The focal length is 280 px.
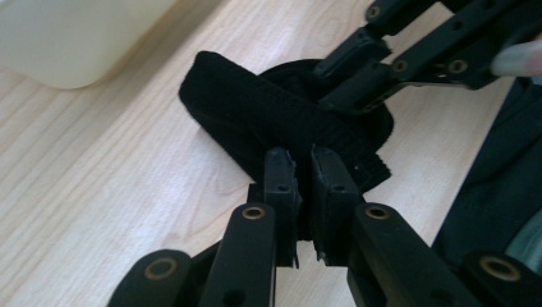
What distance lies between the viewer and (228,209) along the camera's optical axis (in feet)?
0.534

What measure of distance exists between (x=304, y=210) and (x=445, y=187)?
5.38 inches

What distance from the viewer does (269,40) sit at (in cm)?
18.4

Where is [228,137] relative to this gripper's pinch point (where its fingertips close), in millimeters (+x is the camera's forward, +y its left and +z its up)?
(11, 29, 15)

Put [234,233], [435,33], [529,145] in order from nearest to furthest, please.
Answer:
[234,233] → [435,33] → [529,145]

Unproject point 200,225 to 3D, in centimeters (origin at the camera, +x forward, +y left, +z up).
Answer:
(15.9, 4.1, -4.1)

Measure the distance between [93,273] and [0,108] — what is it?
0.352 feet

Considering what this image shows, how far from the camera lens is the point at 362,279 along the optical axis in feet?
0.222

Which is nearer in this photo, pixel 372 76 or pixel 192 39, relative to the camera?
pixel 372 76

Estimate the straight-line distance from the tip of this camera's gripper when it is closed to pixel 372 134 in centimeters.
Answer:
5.9

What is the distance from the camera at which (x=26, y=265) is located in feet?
0.477

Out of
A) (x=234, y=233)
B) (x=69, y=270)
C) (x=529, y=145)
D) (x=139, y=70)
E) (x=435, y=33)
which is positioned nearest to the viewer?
(x=234, y=233)

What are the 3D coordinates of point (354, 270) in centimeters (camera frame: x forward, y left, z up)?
(7.1, -2.1, -3.0)

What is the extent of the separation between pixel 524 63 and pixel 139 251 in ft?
0.606

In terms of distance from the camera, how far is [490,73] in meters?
0.096

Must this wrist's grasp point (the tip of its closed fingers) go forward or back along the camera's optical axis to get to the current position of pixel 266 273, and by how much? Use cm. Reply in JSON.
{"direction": "back", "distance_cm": 6.3}

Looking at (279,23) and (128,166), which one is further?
(279,23)

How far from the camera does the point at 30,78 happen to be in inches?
6.34

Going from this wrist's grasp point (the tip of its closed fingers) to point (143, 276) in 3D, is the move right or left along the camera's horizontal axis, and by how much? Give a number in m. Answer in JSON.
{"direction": "left", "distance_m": 0.034}

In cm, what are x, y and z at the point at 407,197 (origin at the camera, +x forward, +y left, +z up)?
(17.7, -8.7, -2.8)

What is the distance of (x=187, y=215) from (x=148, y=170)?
0.034 m

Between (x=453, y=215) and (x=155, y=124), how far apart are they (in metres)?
0.248

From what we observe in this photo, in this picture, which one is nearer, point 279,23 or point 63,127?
point 63,127

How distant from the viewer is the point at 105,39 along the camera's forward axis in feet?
0.469

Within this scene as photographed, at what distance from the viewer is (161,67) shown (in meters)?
0.172

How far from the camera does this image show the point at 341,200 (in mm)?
71
